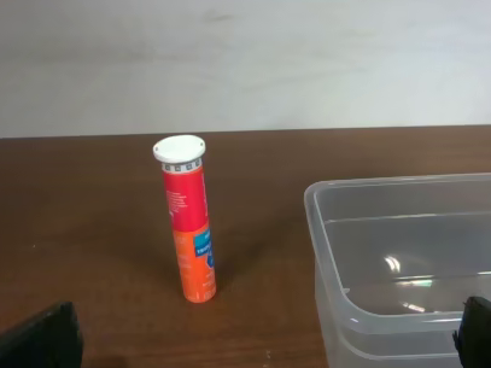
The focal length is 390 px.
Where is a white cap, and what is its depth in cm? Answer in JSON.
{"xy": [177, 150], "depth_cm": 26.3}
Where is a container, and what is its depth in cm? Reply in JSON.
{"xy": [430, 240], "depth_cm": 32.4}
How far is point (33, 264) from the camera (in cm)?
36.4
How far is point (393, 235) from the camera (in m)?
0.319
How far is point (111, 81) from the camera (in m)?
0.584
